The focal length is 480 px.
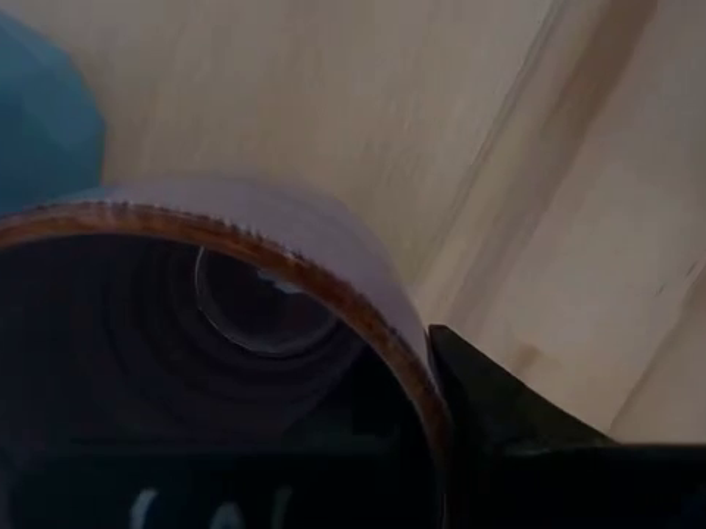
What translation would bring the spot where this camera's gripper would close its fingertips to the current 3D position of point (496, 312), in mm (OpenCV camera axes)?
(78, 11, 199)

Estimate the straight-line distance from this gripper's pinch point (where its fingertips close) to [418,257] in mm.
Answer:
199

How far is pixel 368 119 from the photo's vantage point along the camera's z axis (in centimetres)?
29.1

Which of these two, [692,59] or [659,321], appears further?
[659,321]

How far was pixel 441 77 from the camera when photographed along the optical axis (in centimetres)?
28.3

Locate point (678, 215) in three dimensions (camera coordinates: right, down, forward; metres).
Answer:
(0.205, -0.031, 0.287)

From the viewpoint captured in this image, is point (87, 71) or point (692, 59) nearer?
point (692, 59)

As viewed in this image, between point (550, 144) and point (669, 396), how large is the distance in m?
0.19

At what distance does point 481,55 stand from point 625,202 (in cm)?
12.7

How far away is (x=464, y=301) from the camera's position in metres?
0.31

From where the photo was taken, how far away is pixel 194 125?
0.983 ft

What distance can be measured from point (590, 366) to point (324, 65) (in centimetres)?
25.9

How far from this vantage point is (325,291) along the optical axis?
7.1 centimetres

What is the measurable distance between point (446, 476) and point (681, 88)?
0.994 feet

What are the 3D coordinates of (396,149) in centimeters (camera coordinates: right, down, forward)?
(2.7, -7.1, 29.3)

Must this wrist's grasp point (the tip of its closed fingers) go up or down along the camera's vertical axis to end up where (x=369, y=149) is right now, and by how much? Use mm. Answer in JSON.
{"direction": "up", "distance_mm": 91}

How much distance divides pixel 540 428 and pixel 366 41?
0.27m

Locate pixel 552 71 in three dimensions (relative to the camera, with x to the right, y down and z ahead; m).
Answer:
(0.119, -0.115, 0.277)

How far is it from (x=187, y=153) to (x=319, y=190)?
0.09 meters

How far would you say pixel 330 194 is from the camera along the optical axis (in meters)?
0.30

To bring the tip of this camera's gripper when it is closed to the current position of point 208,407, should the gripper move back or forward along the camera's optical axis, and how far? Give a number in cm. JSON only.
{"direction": "forward", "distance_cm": 3.2}

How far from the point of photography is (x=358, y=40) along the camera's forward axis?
0.28 metres

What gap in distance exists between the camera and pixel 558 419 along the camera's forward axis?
0.208 feet

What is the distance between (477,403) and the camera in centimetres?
6.9
